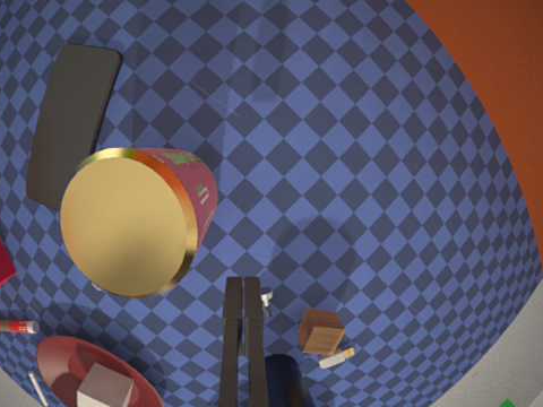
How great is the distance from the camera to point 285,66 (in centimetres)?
20.6

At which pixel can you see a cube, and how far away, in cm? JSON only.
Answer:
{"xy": [320, 331], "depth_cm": 21.9}

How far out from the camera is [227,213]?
22.3 centimetres

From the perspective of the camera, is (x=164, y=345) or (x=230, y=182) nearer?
(x=230, y=182)

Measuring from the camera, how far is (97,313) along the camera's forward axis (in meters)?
0.228

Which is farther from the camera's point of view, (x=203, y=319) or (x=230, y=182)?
(x=203, y=319)

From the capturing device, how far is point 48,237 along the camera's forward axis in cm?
20.8

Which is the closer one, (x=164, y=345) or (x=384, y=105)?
(x=384, y=105)

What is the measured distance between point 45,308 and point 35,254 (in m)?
0.067

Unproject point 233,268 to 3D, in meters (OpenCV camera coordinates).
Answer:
(-0.033, 0.057, 0.233)

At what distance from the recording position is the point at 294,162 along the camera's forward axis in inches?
8.71

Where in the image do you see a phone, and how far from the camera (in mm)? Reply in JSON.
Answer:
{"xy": [70, 118], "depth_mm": 185}

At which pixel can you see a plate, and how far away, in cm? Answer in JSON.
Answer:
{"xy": [75, 363], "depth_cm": 23.3}

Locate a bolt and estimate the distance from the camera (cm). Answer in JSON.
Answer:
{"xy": [267, 303], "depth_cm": 23.1}

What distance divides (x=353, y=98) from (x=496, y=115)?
0.180 metres

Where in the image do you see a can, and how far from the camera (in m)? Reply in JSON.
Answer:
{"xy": [137, 217], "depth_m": 0.108}

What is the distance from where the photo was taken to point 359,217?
0.236 m

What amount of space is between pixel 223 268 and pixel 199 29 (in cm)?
20.7

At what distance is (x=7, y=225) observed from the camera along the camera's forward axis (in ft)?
0.655

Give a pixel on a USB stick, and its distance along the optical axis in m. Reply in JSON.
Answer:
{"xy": [336, 357], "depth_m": 0.254}

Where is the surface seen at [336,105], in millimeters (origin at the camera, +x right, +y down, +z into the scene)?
(55, -82, 216)

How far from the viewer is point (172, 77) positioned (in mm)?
198

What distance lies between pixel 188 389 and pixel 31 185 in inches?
10.94
